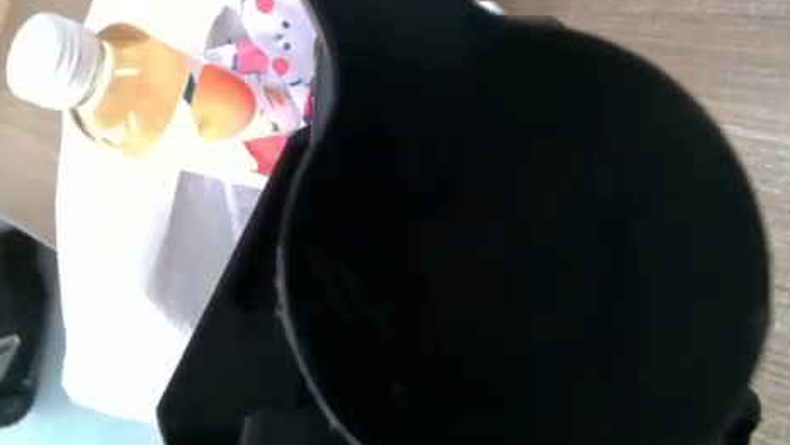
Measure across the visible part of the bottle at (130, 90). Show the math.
Actual size ≈ 12.2 cm
Endpoints: (12, 44), (254, 139)
Size in pixels = √((254 - 12)² + (139 - 44)²) = 260 px
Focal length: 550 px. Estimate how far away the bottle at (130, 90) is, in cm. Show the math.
Depth = focal length · actual size / size in pixels = 550 · 12.2 / 260 = 25.8 cm
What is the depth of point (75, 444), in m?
1.515
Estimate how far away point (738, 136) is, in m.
0.230
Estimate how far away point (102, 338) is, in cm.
39.5
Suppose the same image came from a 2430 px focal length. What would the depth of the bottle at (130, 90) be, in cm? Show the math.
Depth = focal length · actual size / size in pixels = 2430 · 12.2 / 260 = 114.0 cm
